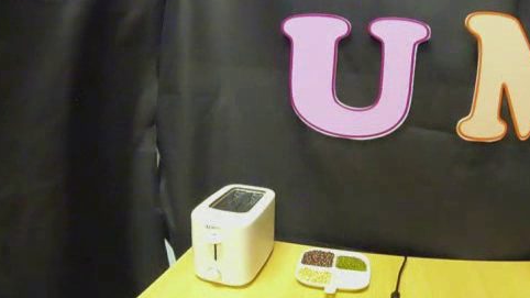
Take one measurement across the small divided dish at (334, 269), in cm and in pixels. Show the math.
Physical size ≈ 16.0 cm
Edge pixels: (296, 267), (371, 277)
Apparent size = √((371 - 296)² + (277 - 267)²) = 76 px
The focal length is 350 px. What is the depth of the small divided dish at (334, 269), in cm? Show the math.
Depth = focal length · physical size / apparent size = 350 · 16.0 / 76 = 73.7 cm
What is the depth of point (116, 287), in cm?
79.9
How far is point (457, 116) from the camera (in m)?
0.68
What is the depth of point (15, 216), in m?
0.50
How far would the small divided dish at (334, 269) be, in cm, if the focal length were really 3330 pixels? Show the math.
Depth = focal length · physical size / apparent size = 3330 · 16.0 / 76 = 701.1 cm
